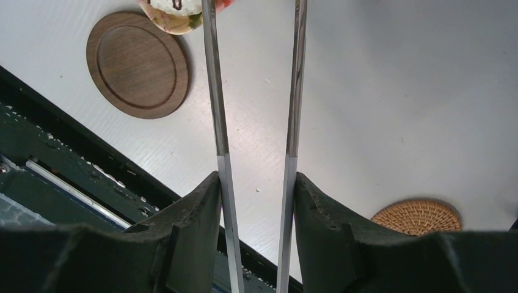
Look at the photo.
Which side edge, right or left, could the wooden coaster at pixel 135,57 reach only after the longer sideways trip?
Answer:
Right.
Moving sideways at a steady speed, the woven coaster at pixel 416,218 would exit the picture slowest by heading which way, left or right?
Answer:
Left.
